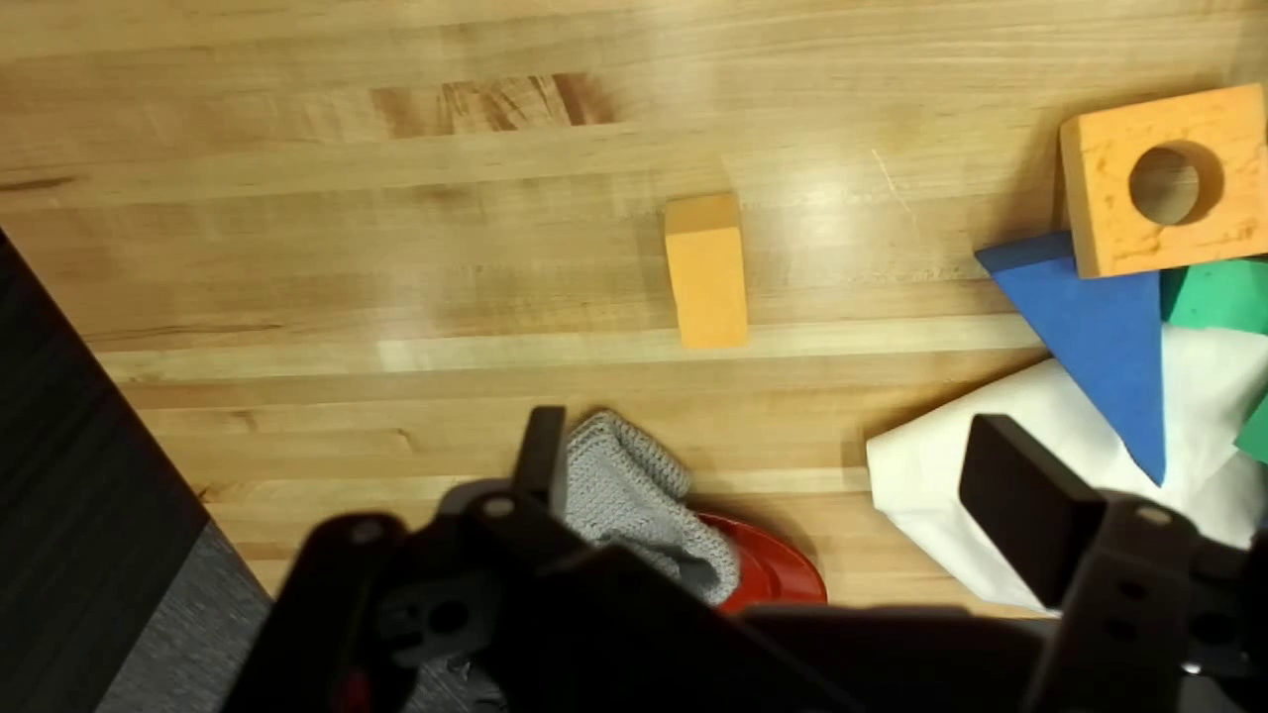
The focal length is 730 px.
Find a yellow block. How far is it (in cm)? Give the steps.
Location: (1204, 125)
Endpoints: (1158, 100), (1183, 265)
Size in pixels = √((1183 - 1158)² + (265 - 100)²) = 167 px
True size ≈ 7.4 cm
Distance from the camera = focal length · true size / size in pixels = 730 · 7.4 / 167 = 32.3 cm
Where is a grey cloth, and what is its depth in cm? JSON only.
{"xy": [627, 478], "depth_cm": 47.0}
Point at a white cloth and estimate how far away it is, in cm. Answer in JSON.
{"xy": [1213, 357], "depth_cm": 39.9}
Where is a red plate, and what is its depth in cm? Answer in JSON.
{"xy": [781, 580], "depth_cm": 58.2}
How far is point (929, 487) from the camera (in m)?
0.472
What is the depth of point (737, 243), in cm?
35.3
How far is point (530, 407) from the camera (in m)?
0.482
